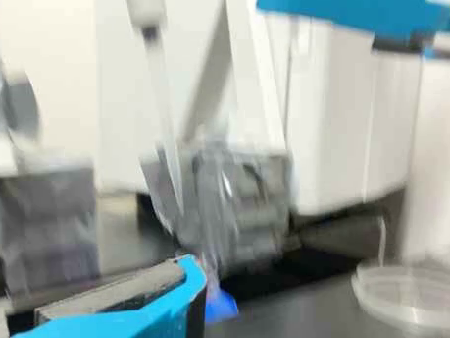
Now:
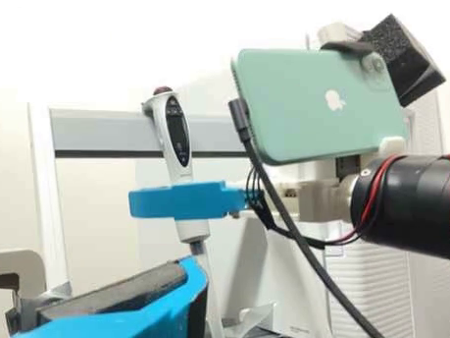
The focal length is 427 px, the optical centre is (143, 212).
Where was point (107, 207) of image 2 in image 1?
[64, 42]
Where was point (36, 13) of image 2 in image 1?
out of view
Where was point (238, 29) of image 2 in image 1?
out of view
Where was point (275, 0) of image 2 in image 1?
out of view
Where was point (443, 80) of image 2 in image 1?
out of view
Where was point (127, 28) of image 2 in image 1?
out of view
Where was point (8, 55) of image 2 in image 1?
out of view
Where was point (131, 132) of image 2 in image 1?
out of view
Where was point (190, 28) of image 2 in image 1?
out of view
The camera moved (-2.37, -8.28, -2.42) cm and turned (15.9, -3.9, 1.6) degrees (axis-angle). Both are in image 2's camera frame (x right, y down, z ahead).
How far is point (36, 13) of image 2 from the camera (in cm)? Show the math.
In image 1: out of view, so can't triangulate
Depth ≈ 103.6 cm
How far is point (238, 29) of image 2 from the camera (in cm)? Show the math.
In image 1: out of view, so can't triangulate
Depth ≈ 109.7 cm
